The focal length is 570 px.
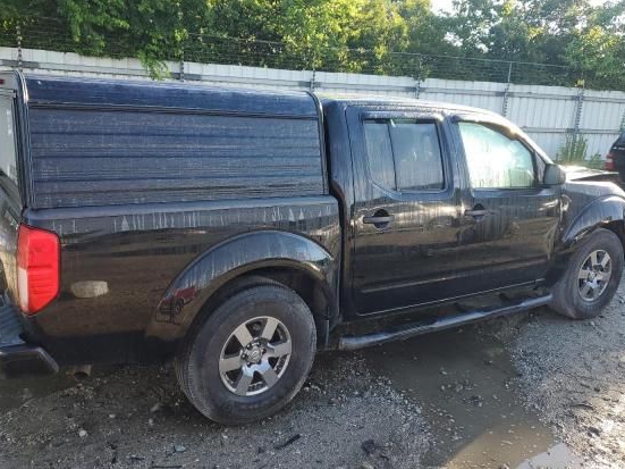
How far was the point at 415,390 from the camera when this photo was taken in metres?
3.77

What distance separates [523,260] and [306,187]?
208 centimetres

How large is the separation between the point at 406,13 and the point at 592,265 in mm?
15421

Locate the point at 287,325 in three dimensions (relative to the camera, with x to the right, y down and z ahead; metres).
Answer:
(-0.14, 0.51, 3.25)

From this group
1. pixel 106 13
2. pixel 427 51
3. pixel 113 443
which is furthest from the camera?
pixel 427 51

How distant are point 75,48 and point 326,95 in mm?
8679

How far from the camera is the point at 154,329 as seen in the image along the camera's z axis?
2.89 metres

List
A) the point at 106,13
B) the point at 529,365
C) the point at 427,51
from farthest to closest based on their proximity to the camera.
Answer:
1. the point at 427,51
2. the point at 106,13
3. the point at 529,365

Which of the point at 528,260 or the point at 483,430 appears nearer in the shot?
the point at 483,430

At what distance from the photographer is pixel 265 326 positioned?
319 centimetres

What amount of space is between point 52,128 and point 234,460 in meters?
1.87

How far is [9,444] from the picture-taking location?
2921mm

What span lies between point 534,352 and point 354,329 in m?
1.39

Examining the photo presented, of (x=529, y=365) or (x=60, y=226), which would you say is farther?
(x=529, y=365)

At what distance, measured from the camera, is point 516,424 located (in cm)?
348

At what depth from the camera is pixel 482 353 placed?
4.40 meters

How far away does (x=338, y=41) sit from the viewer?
47.6 ft

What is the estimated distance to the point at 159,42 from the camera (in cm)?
1130

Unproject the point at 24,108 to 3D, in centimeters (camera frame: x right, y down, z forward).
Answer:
(-130, -57, 255)

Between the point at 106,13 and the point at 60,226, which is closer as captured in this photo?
the point at 60,226

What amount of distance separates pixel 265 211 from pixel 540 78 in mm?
16802

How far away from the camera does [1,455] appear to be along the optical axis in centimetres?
283

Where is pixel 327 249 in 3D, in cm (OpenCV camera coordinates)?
(9, 9, 337)
